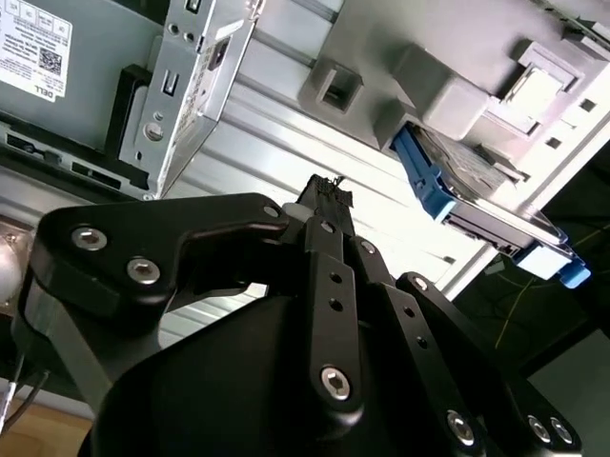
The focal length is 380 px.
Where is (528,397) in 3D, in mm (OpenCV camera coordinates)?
(53, 40, 88)

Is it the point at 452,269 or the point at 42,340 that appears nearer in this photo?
the point at 42,340

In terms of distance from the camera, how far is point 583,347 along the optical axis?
5.095 feet

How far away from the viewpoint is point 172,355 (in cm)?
6.3

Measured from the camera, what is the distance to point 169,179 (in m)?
0.242

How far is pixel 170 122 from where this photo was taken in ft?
0.597

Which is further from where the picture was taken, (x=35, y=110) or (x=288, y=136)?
(x=288, y=136)

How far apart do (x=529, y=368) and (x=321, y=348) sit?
2.053 meters

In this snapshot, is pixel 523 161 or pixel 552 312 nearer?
pixel 523 161

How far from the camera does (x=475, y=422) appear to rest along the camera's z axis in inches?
2.70

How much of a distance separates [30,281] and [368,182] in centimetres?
33.7

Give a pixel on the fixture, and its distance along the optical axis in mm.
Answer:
(429, 57), 256 mm

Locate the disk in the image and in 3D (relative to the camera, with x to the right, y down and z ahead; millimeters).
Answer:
[477, 204], at (103, -13, 222)

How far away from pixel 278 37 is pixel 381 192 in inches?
6.98

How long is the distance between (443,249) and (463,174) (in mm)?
196

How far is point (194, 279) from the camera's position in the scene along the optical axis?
98 millimetres

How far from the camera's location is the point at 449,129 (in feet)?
0.675

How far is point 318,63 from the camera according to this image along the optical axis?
0.320 m

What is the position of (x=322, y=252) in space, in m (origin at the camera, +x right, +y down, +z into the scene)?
(0.005, 0.007, 0.107)
